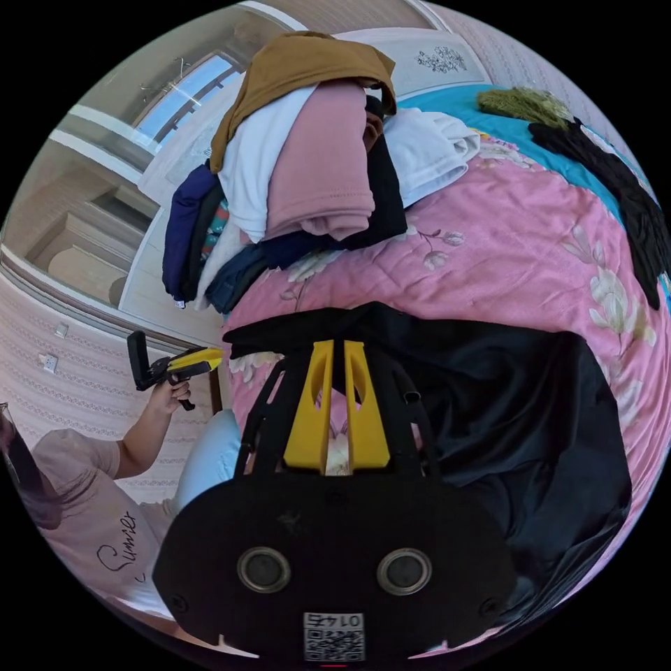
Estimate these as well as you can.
From the viewpoint of this photo, pixel (298, 428) is 7 cm away.
Pixel (314, 219) lies at roughly 26 cm from the camera.
The estimated depth of pixel (465, 345) from the camera is 23 cm.
The camera's distance to pixel (468, 284) comes out to 26 cm.
